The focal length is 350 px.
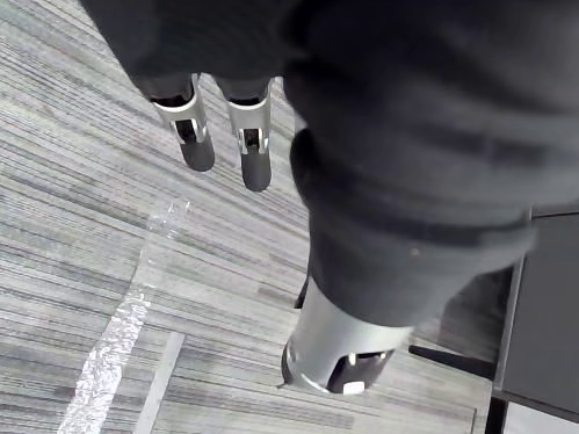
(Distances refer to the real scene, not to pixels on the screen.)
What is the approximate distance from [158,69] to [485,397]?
130.3 centimetres

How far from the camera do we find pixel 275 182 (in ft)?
2.355

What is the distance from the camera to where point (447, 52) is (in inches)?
1.75

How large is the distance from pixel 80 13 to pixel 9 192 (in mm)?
289

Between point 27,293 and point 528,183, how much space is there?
0.620 metres

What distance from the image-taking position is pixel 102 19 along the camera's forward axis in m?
0.079

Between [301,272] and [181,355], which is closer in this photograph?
[181,355]

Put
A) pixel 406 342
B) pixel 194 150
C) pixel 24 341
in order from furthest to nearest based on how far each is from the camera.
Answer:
pixel 406 342
pixel 24 341
pixel 194 150

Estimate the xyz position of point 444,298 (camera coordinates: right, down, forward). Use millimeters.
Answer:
(31, 16, 68)

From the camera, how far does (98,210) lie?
551 mm

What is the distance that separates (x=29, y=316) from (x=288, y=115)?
0.565 meters

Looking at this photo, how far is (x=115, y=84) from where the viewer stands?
571 millimetres

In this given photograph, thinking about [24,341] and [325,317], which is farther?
[24,341]

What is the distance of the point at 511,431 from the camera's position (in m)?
0.979

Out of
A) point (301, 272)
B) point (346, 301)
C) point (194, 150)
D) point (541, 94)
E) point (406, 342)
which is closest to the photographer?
point (541, 94)

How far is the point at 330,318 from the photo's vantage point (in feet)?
0.274

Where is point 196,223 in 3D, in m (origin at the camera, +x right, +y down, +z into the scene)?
(-0.165, 0.012, 0.628)

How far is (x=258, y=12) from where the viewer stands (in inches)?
2.54

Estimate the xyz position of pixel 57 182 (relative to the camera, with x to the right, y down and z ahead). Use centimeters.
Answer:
(-34.1, -4.9, 52.5)

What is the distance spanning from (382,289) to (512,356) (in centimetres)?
75.6

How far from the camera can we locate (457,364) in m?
0.771

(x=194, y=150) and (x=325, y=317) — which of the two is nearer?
(x=325, y=317)

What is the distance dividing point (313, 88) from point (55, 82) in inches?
24.06
